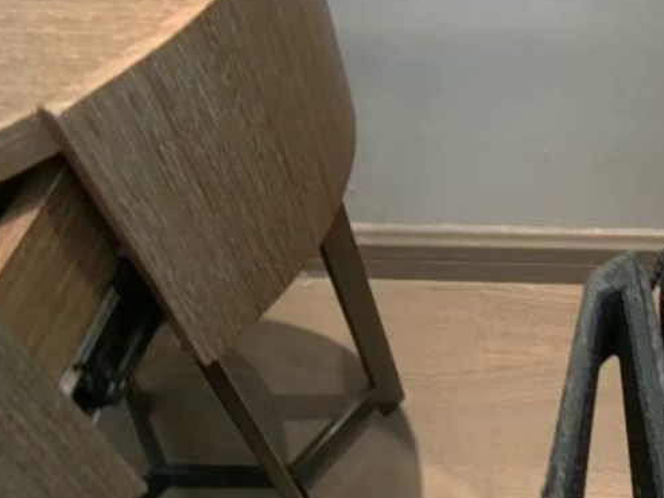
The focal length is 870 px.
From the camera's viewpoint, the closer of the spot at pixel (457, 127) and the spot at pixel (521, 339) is the spot at pixel (457, 127).
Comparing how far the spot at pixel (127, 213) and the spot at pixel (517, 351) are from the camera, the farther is the spot at pixel (517, 351).
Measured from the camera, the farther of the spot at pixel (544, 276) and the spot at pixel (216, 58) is the spot at pixel (544, 276).
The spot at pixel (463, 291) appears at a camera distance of 41.8 inches.
